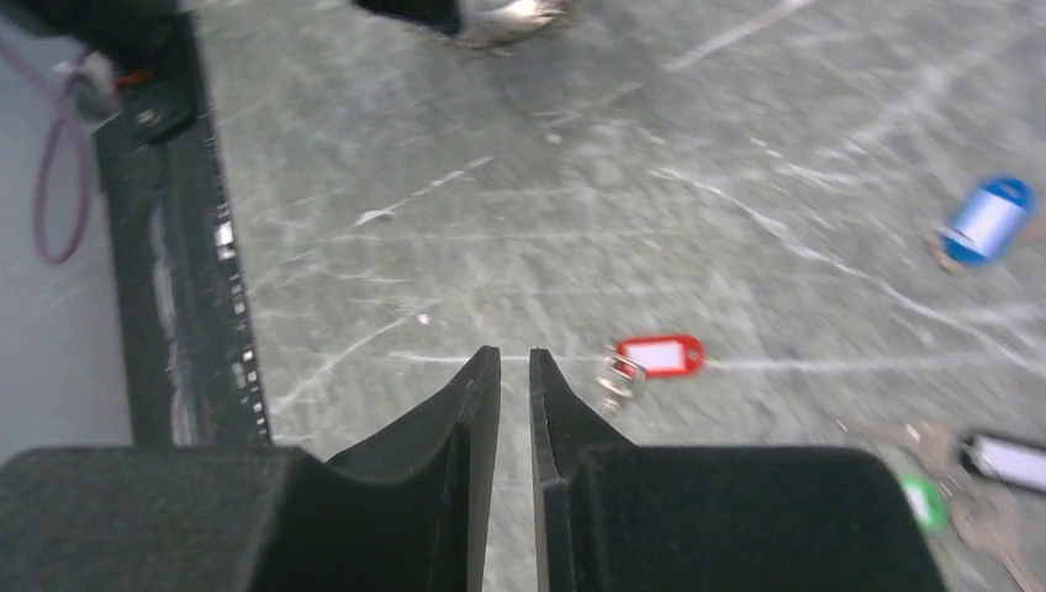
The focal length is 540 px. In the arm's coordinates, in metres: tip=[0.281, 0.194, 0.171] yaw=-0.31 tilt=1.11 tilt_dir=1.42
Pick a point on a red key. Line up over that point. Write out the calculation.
Red key: at (670, 354)
Where the gripper would land: (613, 386)
Offset right in the picture ≈ 0.032 m
Offset up in the picture ≈ 0.017 m
Picture right, in the arm's axes = (cos(yaw), sin(yaw)) = (cos(-0.31), sin(-0.31)) = (0.952, -0.305)
Picture up, in the arm's axes = (-sin(yaw), cos(yaw)) = (0.305, 0.952)
Move = offset right × picture right + offset up × picture up = 0.032 × (0.952, -0.305) + 0.017 × (0.305, 0.952) = (0.036, 0.006) m
Target = tip + move = (0.281, 0.194) + (0.036, 0.006) = (0.317, 0.200) m
Distance to move = √(0.036² + 0.006²) = 0.036 m
Lined up before the move (within 0.02 m)? 0.036 ≥ 0.02, so no
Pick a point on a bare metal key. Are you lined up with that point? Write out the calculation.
Bare metal key: at (986, 524)
Where the gripper would land: (613, 386)
Offset right in the picture ≈ 0.167 m
Offset up in the picture ≈ -0.064 m
Picture right, in the arm's axes = (cos(yaw), sin(yaw)) = (cos(-0.31), sin(-0.31)) = (0.952, -0.305)
Picture up, in the arm's axes = (-sin(yaw), cos(yaw)) = (0.305, 0.952)
Move = offset right × picture right + offset up × picture up = 0.167 × (0.952, -0.305) + (-0.064) × (0.305, 0.952) = (0.139, -0.112) m
Target = tip + move = (0.281, 0.194) + (0.139, -0.112) = (0.420, 0.082) m
Distance to move = √(0.139² + (-0.112)²) = 0.179 m
Lined up (within 0.02 m)? 0.179 ≥ 0.02, so no
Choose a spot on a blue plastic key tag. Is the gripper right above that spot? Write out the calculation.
Blue plastic key tag: at (989, 221)
Where the gripper would land: (613, 386)
Offset right in the picture ≈ 0.187 m
Offset up in the picture ≈ 0.076 m
Picture right, in the arm's axes = (cos(yaw), sin(yaw)) = (cos(-0.31), sin(-0.31)) = (0.952, -0.305)
Picture up, in the arm's axes = (-sin(yaw), cos(yaw)) = (0.305, 0.952)
Move = offset right × picture right + offset up × picture up = 0.187 × (0.952, -0.305) + 0.076 × (0.305, 0.952) = (0.201, 0.015) m
Target = tip + move = (0.281, 0.194) + (0.201, 0.015) = (0.482, 0.209) m
Distance to move = √(0.201² + 0.015²) = 0.202 m
Lined up (within 0.02 m)? 0.202 ≥ 0.02, so no
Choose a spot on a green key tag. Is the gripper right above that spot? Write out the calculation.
Green key tag: at (928, 502)
Where the gripper would land: (613, 386)
Offset right in the picture ≈ 0.145 m
Offset up in the picture ≈ -0.055 m
Picture right, in the arm's axes = (cos(yaw), sin(yaw)) = (cos(-0.31), sin(-0.31)) = (0.952, -0.305)
Picture up, in the arm's axes = (-sin(yaw), cos(yaw)) = (0.305, 0.952)
Move = offset right × picture right + offset up × picture up = 0.145 × (0.952, -0.305) + (-0.055) × (0.305, 0.952) = (0.121, -0.097) m
Target = tip + move = (0.281, 0.194) + (0.121, -0.097) = (0.402, 0.097) m
Distance to move = √(0.121² + (-0.097)²) = 0.155 m
Lined up (within 0.02 m)? 0.155 ≥ 0.02, so no
